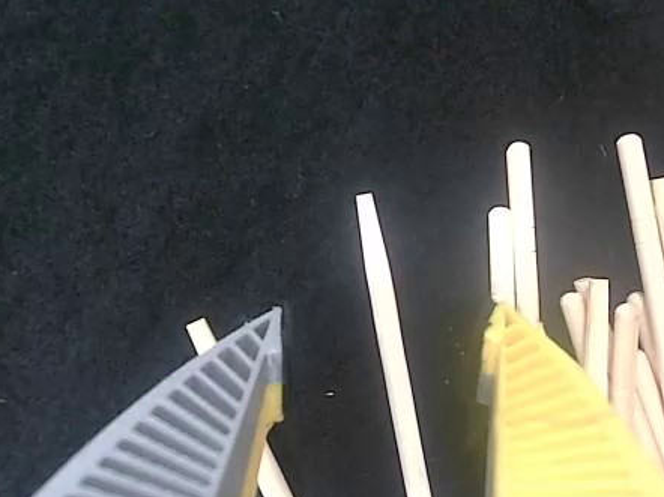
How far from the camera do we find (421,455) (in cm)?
16.3

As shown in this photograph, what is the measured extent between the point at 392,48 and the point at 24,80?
84 millimetres

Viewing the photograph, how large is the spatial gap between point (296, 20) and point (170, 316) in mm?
75

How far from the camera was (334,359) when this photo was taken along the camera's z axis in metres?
0.162

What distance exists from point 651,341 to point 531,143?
57 millimetres

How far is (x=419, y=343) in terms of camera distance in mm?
164

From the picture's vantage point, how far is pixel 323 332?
162 mm

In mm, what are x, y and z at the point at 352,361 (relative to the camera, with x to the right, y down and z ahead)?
(5, 27, 162)

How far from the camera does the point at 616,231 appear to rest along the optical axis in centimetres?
16.8

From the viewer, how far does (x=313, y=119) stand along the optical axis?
162mm

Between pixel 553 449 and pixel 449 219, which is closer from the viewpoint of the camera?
pixel 553 449

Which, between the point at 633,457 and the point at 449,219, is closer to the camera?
the point at 633,457

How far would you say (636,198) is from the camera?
0.547ft

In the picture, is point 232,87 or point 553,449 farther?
point 232,87

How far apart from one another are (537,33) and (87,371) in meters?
0.133

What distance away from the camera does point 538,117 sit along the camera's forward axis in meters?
0.166

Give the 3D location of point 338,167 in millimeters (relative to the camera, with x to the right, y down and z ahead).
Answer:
(2, -19, 162)

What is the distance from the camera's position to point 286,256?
6.34 inches

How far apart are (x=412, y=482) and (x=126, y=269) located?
83mm

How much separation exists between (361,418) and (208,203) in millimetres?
62

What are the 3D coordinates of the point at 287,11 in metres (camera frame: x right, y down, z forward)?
(-0.010, -0.056, 0.161)
